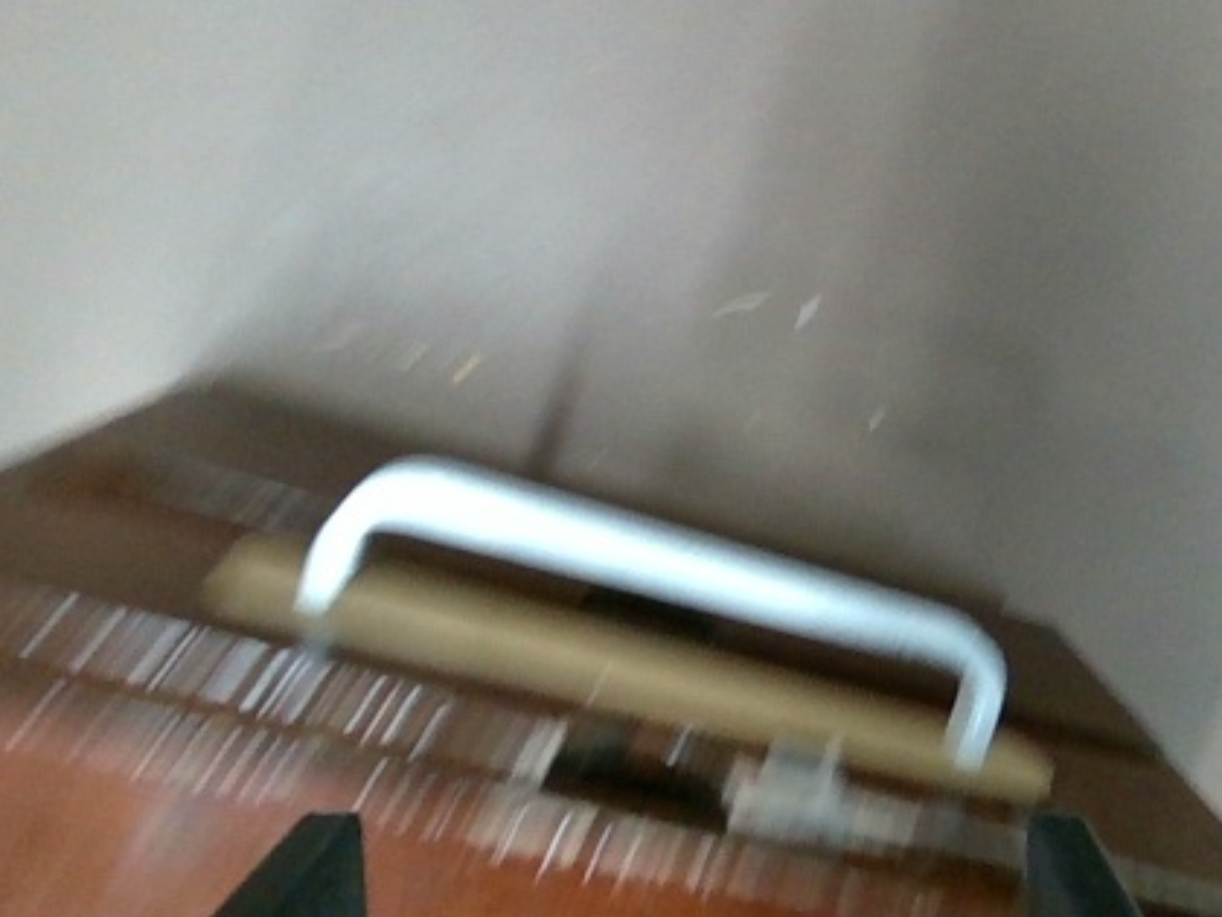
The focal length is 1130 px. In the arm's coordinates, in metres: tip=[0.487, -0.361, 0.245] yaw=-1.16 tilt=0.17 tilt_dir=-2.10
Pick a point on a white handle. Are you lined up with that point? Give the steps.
White handle: pixel (432, 499)
Where the gripper would land: (679, 591)
Gap right in the image ≈ -0.053 m
Gap up in the image ≈ 0.026 m
Image right, in the arm's axes = (cos(yaw), sin(yaw)) = (cos(-1.16), sin(-1.16)) = (0.399, -0.917)
Image up, in the arm's axes = (-sin(yaw), cos(yaw)) = (0.917, 0.399)
Move = gap right × image right + gap up × image up = -0.053 × (0.399, -0.917) + 0.026 × (0.917, 0.399) = (0.003, 0.059) m
New position = tip + move = (0.487, -0.361) + (0.003, 0.059) = (0.490, -0.302) m
Length of the move = √(0.003² + 0.059²) = 0.059 m
Lined up (within 0.02 m)? 0.059 ≥ 0.02, so no
